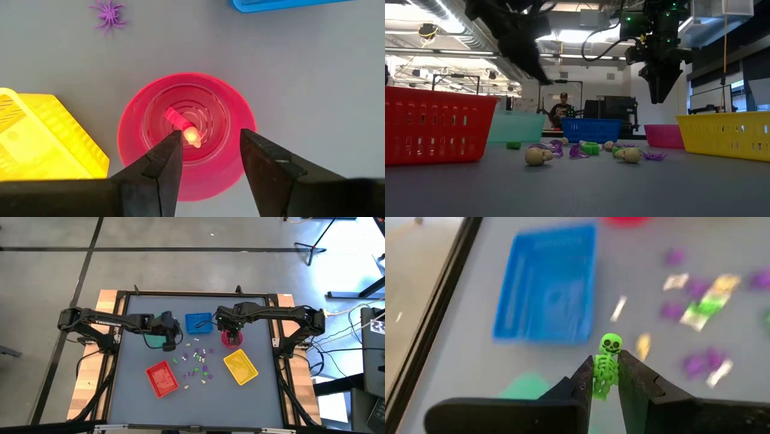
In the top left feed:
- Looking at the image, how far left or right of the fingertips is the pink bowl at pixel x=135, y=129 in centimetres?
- left 6.4 cm
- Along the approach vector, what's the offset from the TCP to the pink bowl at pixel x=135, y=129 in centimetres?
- 7.3 cm
